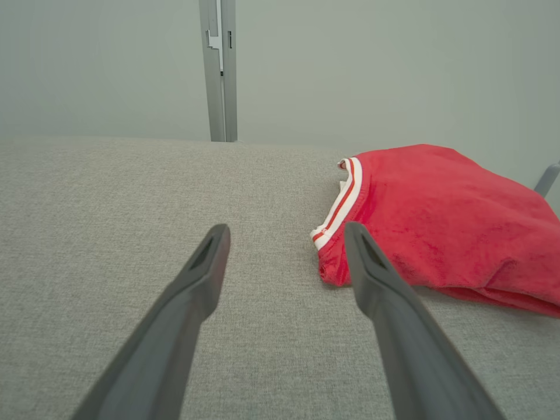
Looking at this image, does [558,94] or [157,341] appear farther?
[558,94]

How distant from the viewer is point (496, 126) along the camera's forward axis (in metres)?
0.784

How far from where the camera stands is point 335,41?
672 millimetres

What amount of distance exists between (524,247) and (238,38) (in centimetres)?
68.3

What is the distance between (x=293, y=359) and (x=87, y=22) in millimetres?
804

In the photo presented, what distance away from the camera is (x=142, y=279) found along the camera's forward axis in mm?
221

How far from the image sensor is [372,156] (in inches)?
12.44

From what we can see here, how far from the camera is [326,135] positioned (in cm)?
80.0

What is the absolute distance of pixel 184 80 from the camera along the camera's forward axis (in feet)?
2.293

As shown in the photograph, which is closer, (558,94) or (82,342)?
(82,342)

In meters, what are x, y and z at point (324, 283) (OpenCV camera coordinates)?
(0.035, 0.060, 0.233)

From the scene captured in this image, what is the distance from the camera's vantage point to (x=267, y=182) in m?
0.350

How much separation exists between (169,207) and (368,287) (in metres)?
0.254

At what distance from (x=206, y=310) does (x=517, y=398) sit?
0.716 ft

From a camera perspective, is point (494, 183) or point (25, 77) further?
point (25, 77)

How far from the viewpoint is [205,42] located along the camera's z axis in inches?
25.73

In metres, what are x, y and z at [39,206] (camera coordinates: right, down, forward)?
(-0.244, -0.004, 0.281)

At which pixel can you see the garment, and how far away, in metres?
(457, 227), 0.230 metres
